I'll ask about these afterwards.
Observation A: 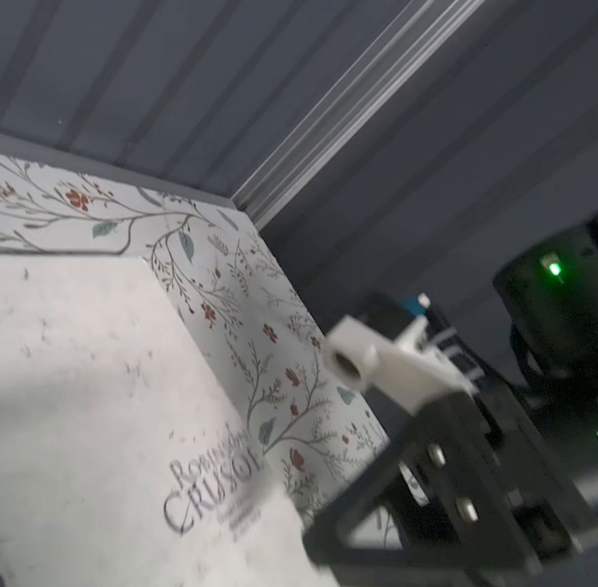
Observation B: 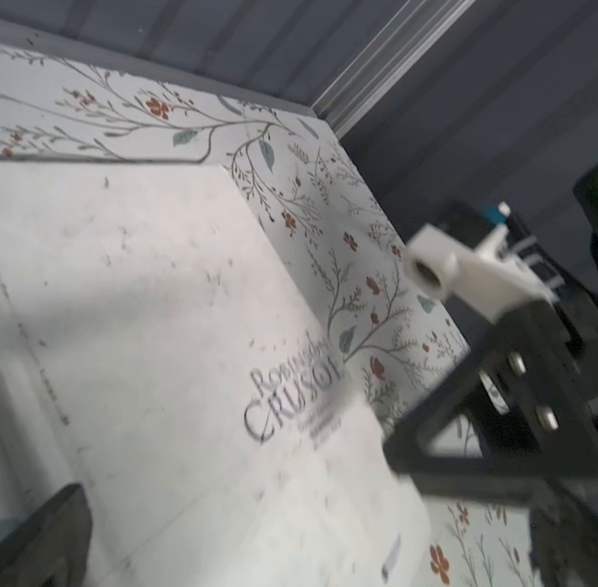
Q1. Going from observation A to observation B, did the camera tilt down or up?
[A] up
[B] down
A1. B

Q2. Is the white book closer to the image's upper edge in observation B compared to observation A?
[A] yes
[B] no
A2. A

